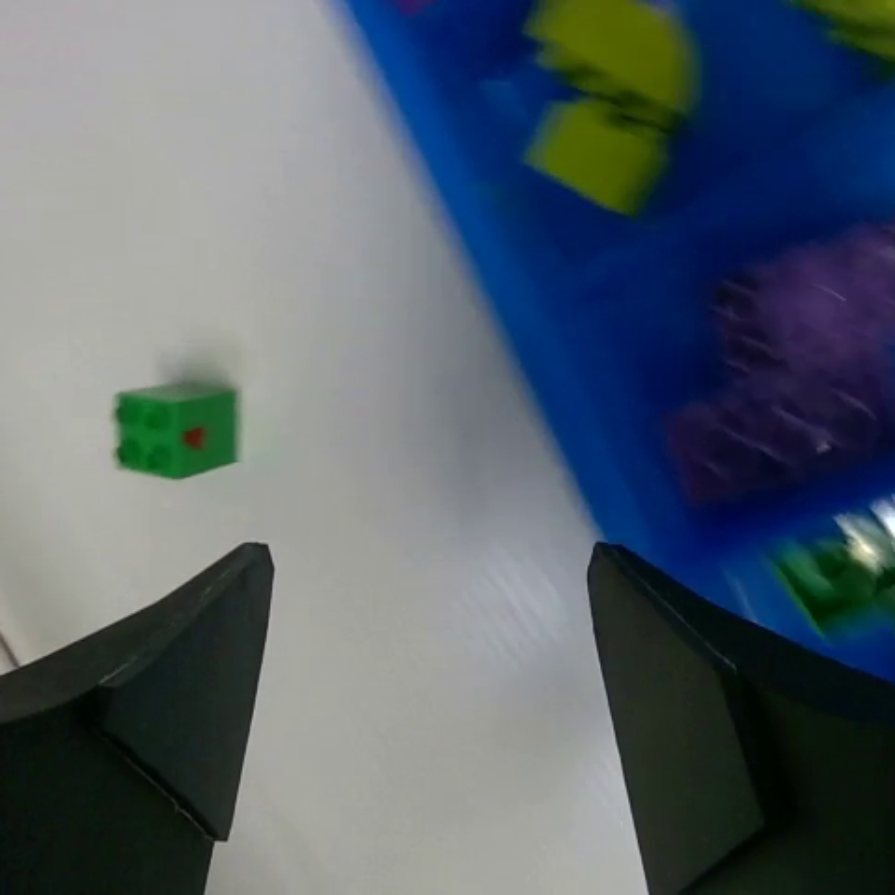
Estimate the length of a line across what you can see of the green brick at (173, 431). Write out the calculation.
True size ≈ 4.6 cm
Edge pixels: (119, 434), (236, 428)
Size in the image = sqrt((236 - 119)^2 + (434 - 428)^2) = 117 px
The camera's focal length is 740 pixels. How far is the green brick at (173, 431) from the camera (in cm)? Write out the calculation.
Distance = focal length * true size / size in the image = 740 * 4.6 / 117 = 29.1 cm
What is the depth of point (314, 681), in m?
0.326
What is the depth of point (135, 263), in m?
0.321
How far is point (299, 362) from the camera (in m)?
0.298
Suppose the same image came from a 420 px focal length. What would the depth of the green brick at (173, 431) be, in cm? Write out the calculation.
Distance = focal length * true size / size in the image = 420 * 4.6 / 117 = 16.5 cm
